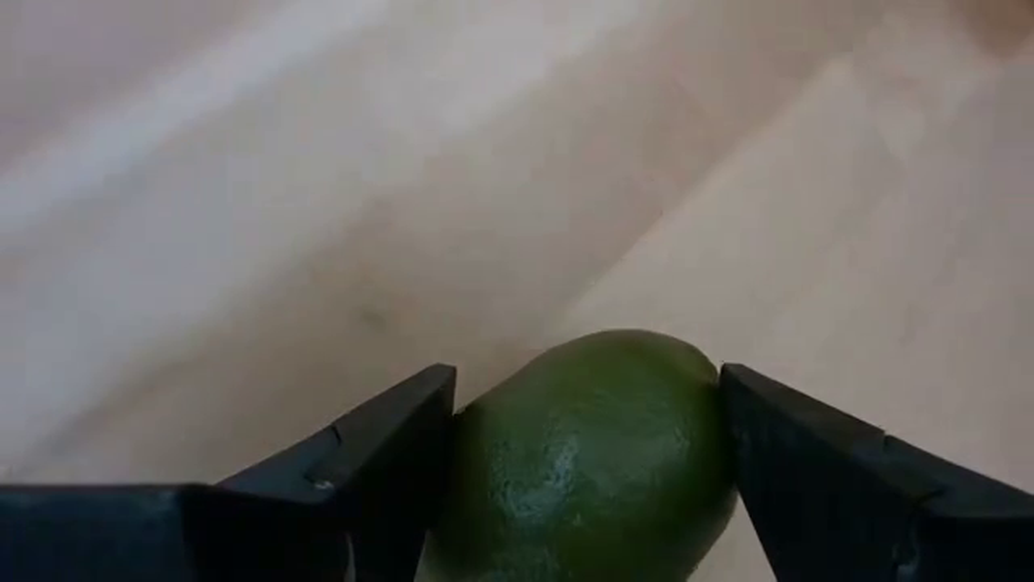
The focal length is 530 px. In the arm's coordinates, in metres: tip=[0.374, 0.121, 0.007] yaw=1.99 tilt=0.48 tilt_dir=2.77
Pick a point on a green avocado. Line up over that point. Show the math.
Green avocado: pixel (584, 453)
Going straight down, the gripper lands at: (570, 388)
Offset right in the image: about -0.008 m, ignoring height (the point only appears right of the landing spot because of the viewpoint)
Offset up in the image: about -0.008 m
Image right, in the arm's axes = (cos(yaw), sin(yaw)) = (cos(1.99), sin(1.99)) = (-0.407, 0.913)
Image up, in the arm's axes = (-sin(yaw), cos(yaw)) = (-0.913, -0.407)
Move = offset right * image right + offset up * image up = -0.008 * (-0.407, 0.913) + (-0.008) * (-0.913, -0.407) = (0.011, -0.004) m
Target = tip + move = (0.374, 0.121) + (0.011, -0.004) = (0.385, 0.117) m
Length of the move = sqrt(0.011^2 + (-0.004)^2) = 0.012 m
Lined up already (within 0.02 m)? 0.012 < 0.02, so yes
